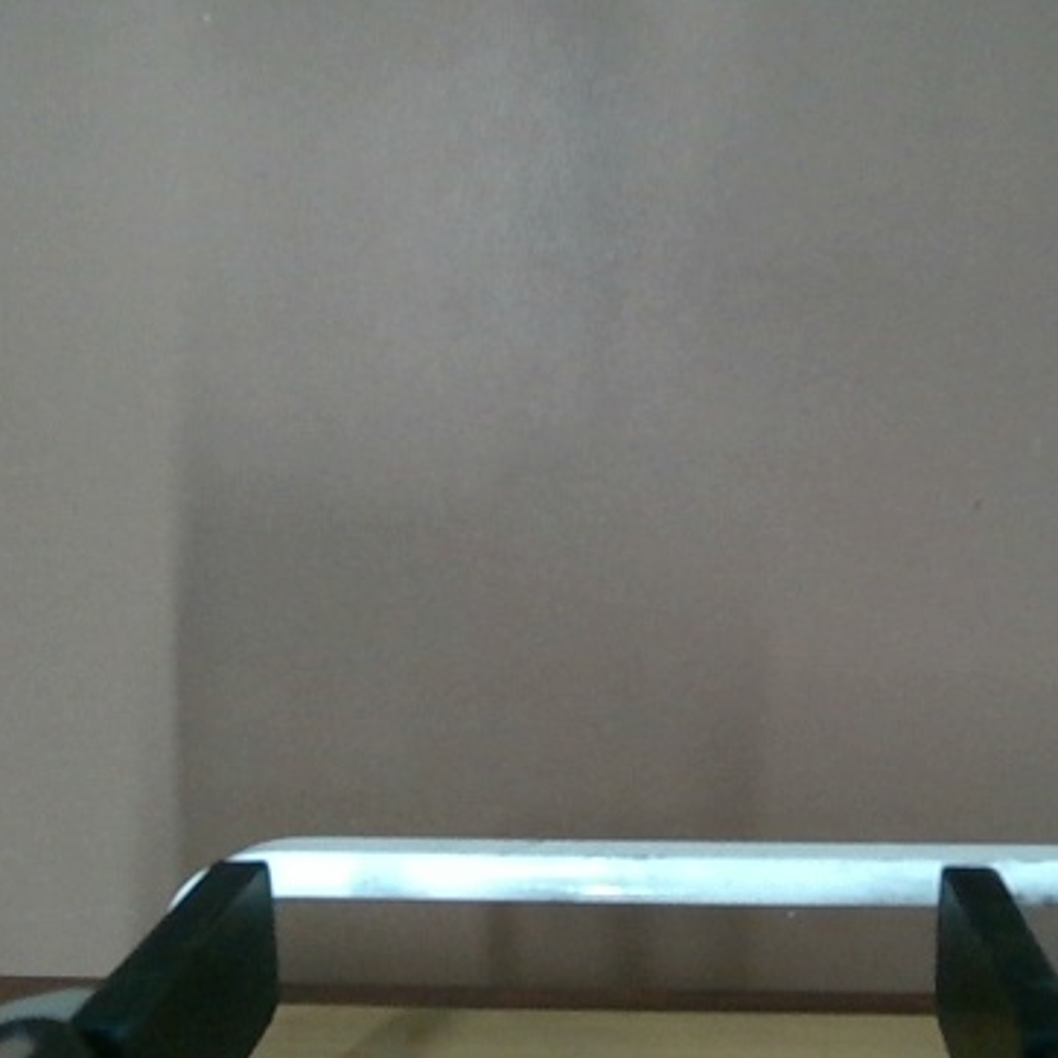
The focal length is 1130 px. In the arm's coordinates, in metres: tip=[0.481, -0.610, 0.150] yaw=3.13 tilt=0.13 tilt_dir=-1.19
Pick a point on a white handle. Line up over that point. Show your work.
White handle: at (698, 878)
Going straight down, the gripper lands at: (611, 909)
Gap right in the image: about 0.013 m
Gap up in the image: about 0.005 m
Image right, in the arm's axes = (cos(yaw), sin(yaw)) = (cos(3.13), sin(3.13)) = (-1.000, 0.012)
Image up, in the arm's axes = (-sin(yaw), cos(yaw)) = (-0.012, -1.000)
Move = gap right * image right + gap up * image up = 0.013 * (-1.000, 0.012) + 0.005 * (-0.012, -1.000) = (-0.013, -0.005) m
Target = tip + move = (0.481, -0.610) + (-0.013, -0.005) = (0.468, -0.615) m
Distance to move = sqrt((-0.013)^2 + (-0.005)^2) = 0.014 m
Lined up to begin with (within 0.02 m)? 0.014 < 0.02, so yes
